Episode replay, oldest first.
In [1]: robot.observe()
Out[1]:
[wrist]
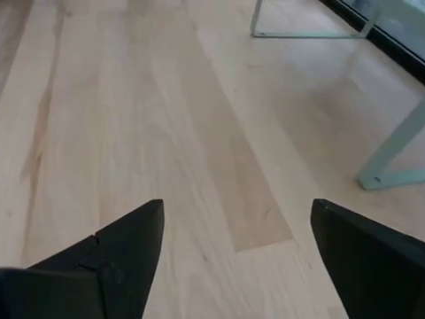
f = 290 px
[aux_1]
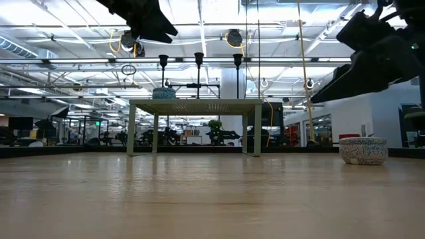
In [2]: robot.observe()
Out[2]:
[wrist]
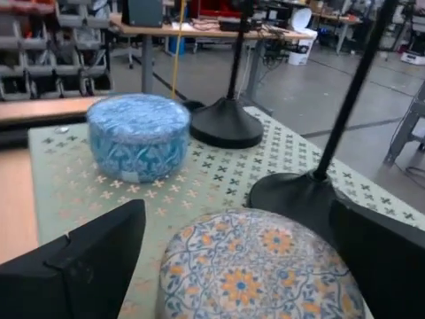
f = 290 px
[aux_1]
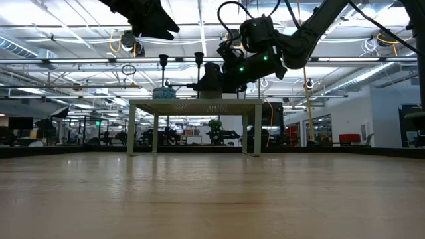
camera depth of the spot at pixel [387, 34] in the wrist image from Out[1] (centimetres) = 48
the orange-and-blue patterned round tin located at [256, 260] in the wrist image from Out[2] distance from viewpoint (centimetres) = 9
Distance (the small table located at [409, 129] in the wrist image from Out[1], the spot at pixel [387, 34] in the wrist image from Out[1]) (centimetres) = 36
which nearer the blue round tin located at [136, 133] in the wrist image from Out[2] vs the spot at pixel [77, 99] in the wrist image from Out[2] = blue round tin located at [136, 133] in the wrist image from Out[2]
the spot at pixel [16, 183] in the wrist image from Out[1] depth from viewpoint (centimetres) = 22
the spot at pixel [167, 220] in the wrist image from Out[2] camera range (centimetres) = 15
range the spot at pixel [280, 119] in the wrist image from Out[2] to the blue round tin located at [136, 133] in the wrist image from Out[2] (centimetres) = 283
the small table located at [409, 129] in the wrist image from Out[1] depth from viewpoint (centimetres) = 21
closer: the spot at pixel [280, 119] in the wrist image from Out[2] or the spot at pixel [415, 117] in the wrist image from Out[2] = spot at pixel [415, 117] in the wrist image from Out[2]
